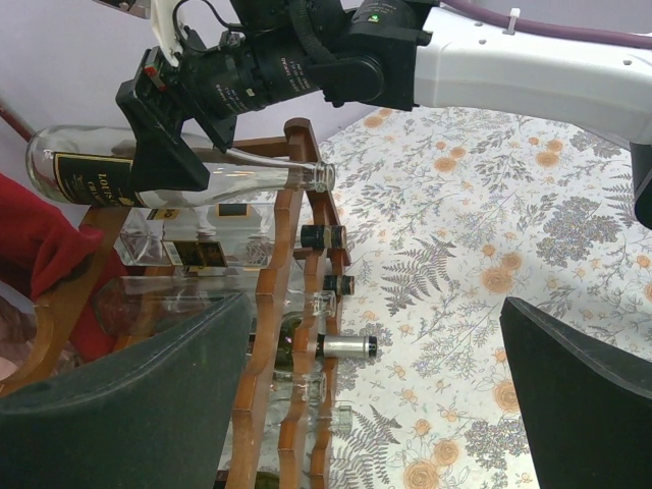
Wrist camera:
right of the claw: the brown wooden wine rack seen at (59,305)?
no
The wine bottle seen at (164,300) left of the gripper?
yes
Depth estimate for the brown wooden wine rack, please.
395 mm
